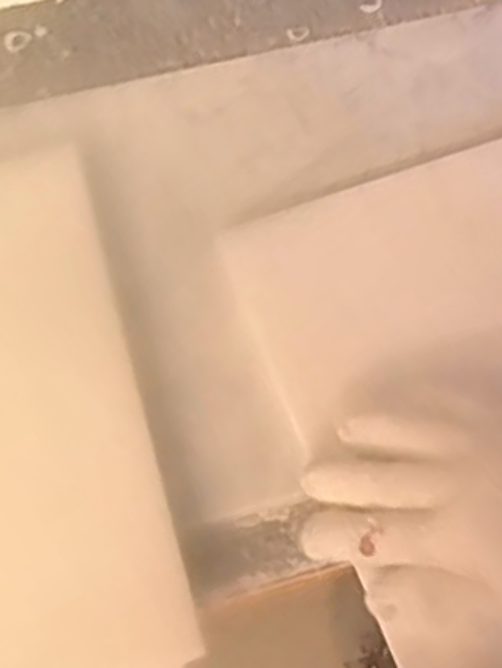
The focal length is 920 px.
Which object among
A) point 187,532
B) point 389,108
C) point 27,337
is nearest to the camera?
point 187,532

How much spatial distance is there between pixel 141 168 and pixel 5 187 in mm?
77

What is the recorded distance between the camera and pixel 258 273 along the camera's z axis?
1.661ft

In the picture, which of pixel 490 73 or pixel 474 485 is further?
pixel 490 73

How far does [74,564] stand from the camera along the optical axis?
42.8cm

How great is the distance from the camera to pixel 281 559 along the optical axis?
0.437 m

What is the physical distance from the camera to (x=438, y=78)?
1.873ft

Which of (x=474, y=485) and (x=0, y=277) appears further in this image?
(x=0, y=277)

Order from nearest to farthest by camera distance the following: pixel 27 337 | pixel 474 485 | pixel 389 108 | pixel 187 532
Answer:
1. pixel 474 485
2. pixel 187 532
3. pixel 27 337
4. pixel 389 108

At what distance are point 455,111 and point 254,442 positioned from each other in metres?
0.249

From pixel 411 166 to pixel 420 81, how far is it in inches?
2.66

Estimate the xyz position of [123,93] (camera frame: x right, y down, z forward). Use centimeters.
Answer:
(-7.9, -15.1, 58.9)

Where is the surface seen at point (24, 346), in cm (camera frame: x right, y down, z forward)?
(-11.6, 0.7, 48.9)

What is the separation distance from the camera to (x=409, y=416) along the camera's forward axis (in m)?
0.419

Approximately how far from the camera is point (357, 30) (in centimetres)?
60.8

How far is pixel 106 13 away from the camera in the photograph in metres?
0.649

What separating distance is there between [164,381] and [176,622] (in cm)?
12.4

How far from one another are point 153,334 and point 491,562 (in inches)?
8.40

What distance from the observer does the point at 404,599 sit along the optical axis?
382 millimetres

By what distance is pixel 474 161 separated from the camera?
1.758 feet

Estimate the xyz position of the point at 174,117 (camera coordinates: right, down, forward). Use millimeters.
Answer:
(-46, -133, 574)

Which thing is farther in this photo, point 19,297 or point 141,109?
point 141,109

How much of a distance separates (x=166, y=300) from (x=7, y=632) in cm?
18.3
